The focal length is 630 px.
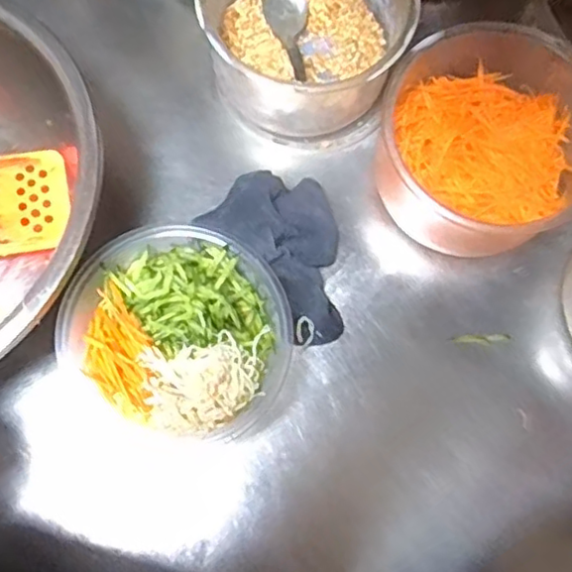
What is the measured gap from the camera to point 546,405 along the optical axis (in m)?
0.524

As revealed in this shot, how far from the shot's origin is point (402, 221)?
549 millimetres

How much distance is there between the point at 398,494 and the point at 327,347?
0.129m

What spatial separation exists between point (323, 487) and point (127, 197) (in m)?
0.310

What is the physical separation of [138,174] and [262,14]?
18.7 cm

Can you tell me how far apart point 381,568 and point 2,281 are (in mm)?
393

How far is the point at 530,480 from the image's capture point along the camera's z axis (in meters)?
0.512

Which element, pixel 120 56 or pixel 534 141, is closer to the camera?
pixel 534 141

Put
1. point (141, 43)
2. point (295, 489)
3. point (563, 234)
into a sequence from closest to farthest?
point (295, 489) < point (563, 234) < point (141, 43)

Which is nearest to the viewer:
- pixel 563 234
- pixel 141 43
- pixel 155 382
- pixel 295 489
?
pixel 155 382

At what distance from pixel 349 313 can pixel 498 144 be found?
0.193 m

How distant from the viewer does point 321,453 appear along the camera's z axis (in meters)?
0.508

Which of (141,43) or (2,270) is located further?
(141,43)

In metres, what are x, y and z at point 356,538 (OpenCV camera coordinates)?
(0.055, 0.197, 0.492)

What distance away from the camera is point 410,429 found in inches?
20.22

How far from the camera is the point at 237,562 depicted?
1.594ft

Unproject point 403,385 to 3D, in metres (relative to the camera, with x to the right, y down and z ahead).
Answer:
(0.097, 0.082, 0.524)

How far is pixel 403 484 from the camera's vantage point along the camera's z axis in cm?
50.5

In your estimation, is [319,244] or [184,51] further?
[184,51]

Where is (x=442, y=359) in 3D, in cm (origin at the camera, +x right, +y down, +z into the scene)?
(13.0, 6.1, 53.1)

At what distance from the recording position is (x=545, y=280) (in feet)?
1.836

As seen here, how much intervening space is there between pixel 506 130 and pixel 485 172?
5.1 cm

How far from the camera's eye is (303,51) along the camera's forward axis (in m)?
0.588
